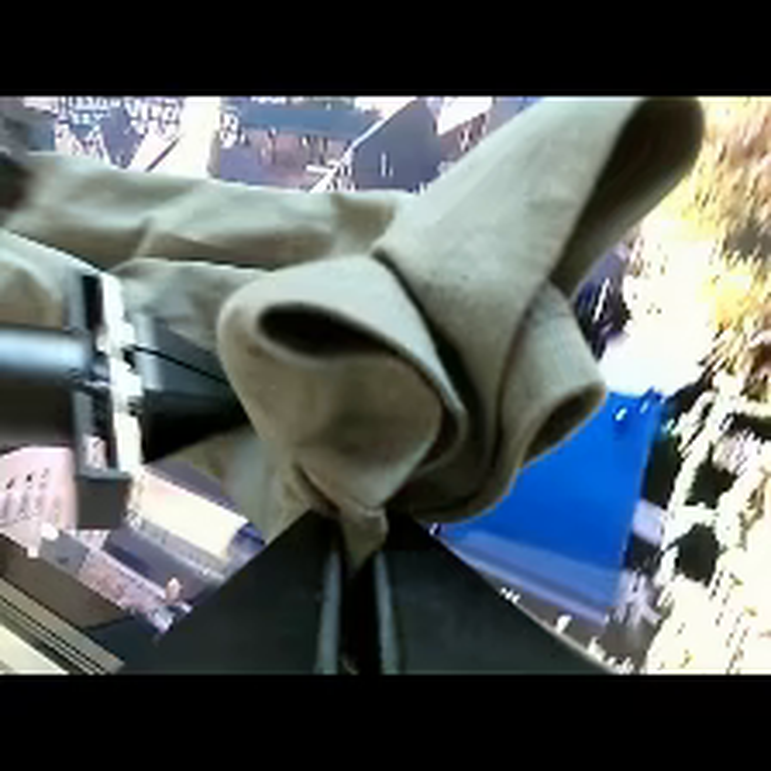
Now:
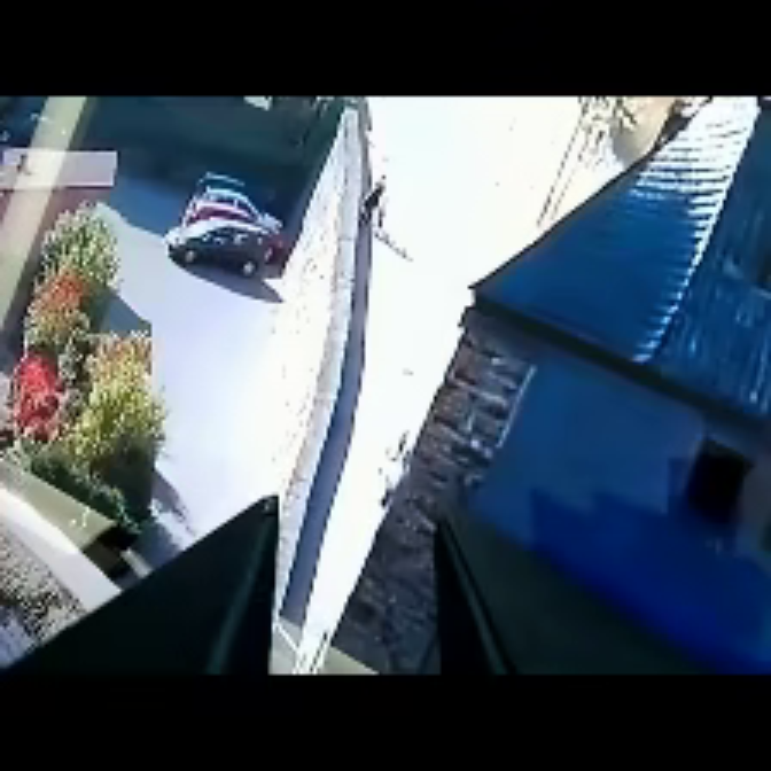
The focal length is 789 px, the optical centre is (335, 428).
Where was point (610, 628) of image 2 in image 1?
on the gripper
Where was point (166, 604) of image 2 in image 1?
on the gripper
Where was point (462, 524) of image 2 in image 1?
on the gripper
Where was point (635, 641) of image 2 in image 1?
on the gripper
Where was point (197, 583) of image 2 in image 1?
on the gripper
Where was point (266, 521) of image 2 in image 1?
on the gripper
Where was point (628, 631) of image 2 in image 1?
on the gripper
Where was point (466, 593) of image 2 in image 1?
on the gripper
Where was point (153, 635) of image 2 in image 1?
on the gripper
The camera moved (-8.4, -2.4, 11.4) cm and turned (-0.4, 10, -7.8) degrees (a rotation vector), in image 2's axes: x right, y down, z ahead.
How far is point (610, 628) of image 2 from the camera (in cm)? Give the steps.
In image 1: it moves with the camera, so can't triangulate
Estimated depth ≈ 10.9 cm
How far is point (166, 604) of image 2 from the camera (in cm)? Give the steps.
In image 1: it moves with the camera, so can't triangulate
Estimated depth ≈ 11.5 cm
